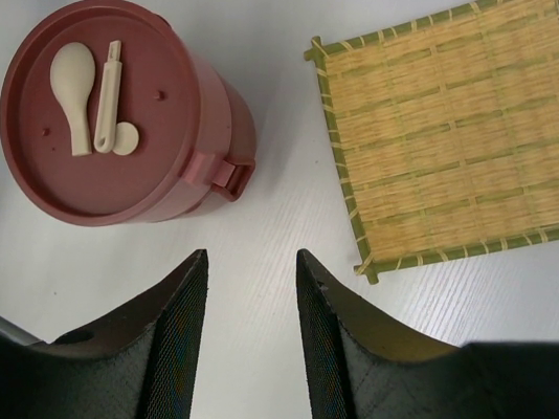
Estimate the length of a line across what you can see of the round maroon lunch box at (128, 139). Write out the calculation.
True size ≈ 13.9 cm
Opposite edges: (118, 0), (134, 220)
Size in pixels = √((134 − 118)² + (220 − 0)²) = 221 px
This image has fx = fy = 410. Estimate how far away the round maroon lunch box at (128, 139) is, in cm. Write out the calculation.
Distance from the camera = focal length × true size / size in pixels = 410 × 13.9 / 221 = 25.8 cm
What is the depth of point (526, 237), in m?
0.338
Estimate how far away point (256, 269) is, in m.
0.404
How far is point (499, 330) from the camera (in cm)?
35.0
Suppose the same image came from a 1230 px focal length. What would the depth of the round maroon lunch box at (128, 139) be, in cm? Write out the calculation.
Distance from the camera = focal length × true size / size in pixels = 1230 × 13.9 / 221 = 77.4 cm
